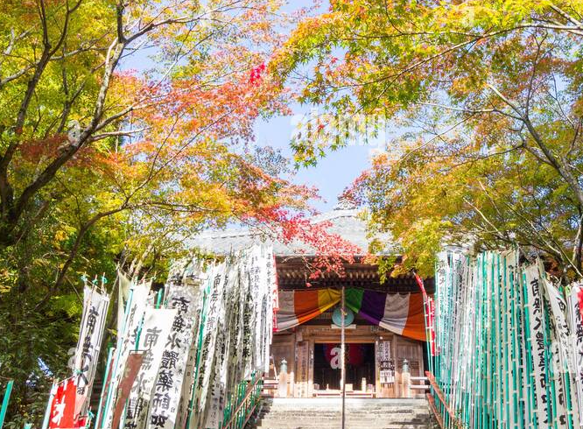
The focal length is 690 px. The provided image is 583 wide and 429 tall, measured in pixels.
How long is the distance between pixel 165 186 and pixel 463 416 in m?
5.75

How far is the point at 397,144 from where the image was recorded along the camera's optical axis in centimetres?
1309

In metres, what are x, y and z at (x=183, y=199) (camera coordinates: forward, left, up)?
(11.06, 1.68, 0.25)

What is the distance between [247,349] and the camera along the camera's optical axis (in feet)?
38.8

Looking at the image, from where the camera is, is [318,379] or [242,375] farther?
[318,379]

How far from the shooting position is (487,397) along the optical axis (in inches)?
321

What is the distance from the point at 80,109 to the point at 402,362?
38.8 ft

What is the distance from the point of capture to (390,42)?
6564 millimetres

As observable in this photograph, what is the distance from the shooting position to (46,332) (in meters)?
8.99

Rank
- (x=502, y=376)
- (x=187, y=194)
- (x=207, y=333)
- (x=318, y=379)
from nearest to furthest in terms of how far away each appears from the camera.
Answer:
(x=502, y=376)
(x=207, y=333)
(x=187, y=194)
(x=318, y=379)

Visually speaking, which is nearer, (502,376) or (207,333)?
(502,376)

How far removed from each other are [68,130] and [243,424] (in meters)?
5.74

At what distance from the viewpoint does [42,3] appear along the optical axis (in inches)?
337

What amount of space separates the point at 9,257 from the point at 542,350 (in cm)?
678

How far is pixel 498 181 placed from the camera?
1219 centimetres

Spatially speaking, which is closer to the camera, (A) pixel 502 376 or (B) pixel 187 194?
(A) pixel 502 376

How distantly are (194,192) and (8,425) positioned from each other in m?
4.06

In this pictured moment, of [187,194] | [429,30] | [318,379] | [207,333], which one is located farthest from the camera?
[318,379]

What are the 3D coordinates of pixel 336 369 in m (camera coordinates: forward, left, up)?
(20.63, -1.35, -4.51)

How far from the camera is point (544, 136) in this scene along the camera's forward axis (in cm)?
1158

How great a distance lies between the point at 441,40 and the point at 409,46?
1.13 ft

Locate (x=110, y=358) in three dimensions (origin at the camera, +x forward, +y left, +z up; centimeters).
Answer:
(705, 176, -140)

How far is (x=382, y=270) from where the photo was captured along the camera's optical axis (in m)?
14.7
